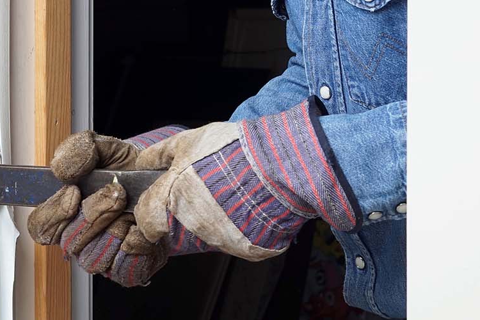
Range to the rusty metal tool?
100.4 cm

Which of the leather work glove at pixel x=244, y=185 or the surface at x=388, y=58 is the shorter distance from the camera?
the leather work glove at pixel x=244, y=185

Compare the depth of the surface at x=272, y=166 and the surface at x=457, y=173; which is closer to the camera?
the surface at x=457, y=173

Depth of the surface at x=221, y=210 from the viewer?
91.7 cm

